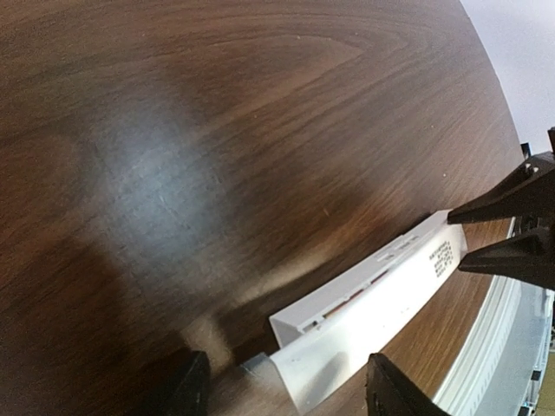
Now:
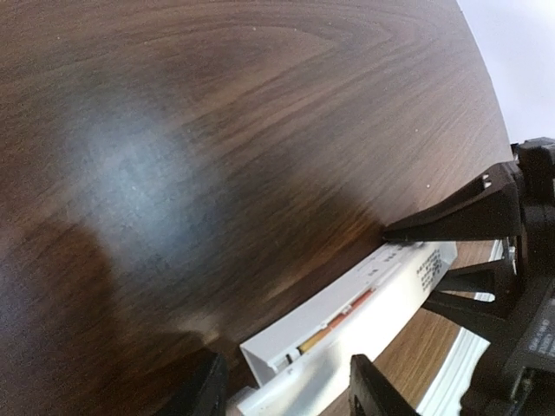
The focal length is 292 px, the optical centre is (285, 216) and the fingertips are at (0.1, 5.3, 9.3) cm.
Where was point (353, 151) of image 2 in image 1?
[381, 141]
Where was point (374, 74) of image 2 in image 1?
[395, 76]
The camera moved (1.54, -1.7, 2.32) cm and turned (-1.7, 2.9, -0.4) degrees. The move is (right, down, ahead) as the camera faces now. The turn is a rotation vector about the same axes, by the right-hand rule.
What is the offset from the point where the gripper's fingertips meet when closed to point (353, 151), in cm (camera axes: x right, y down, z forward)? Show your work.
In image 1: (381, 141)
Lens distortion: too large to triangulate
Depth by eye: about 14.9 cm
Right of the camera: about 3.6 cm
Down from the camera: about -3.5 cm
Offset = (right, down, depth) - fingertips = (3.6, -3.5, 14.9) - (0.1, 5.3, 9.3) = (3.5, -8.8, 5.6) cm
Would the fingertips close on that exact spot? no
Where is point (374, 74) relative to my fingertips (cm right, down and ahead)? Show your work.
In image 1: (395, 76)
Lens distortion: too large to triangulate
Depth by eye: about 16.9 cm
Right of the camera: about 5.8 cm
Down from the camera: about -9.3 cm
Offset = (right, down, depth) - fingertips = (5.8, -9.3, 16.9) - (0.1, 5.3, 9.3) = (5.7, -14.6, 7.6) cm
Would the fingertips close on that exact spot? no
